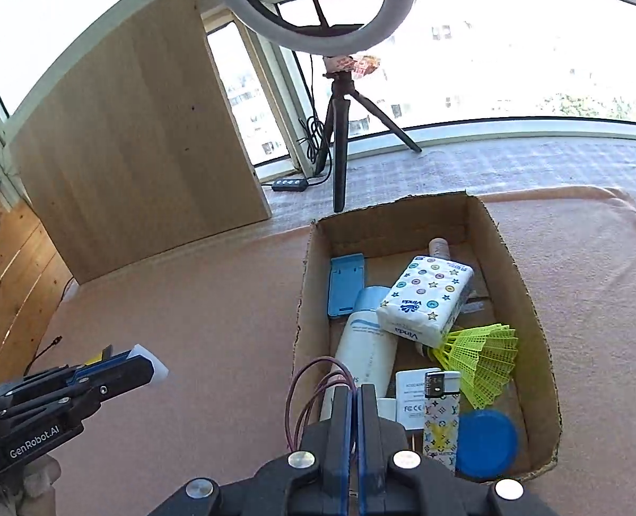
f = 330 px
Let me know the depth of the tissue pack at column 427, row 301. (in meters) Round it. 0.23 m
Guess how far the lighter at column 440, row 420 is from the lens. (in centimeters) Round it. 18 cm
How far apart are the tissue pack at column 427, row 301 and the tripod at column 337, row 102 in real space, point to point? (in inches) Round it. 12 in
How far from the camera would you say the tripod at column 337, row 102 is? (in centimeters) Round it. 42 cm
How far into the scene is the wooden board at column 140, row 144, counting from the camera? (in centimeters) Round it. 46 cm
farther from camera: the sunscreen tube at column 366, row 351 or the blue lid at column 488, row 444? the sunscreen tube
